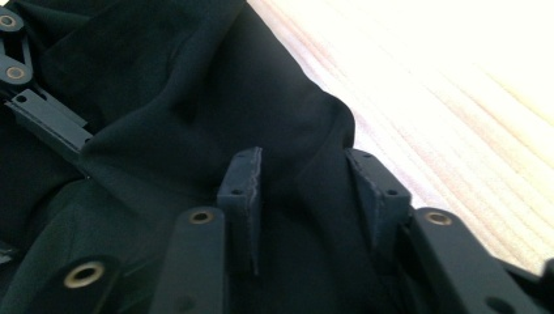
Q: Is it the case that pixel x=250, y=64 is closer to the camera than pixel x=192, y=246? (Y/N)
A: N
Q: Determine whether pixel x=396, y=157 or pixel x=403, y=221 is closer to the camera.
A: Pixel x=403, y=221
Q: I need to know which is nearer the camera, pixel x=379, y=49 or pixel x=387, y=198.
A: Pixel x=387, y=198
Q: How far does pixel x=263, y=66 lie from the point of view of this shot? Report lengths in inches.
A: 5.4 inches
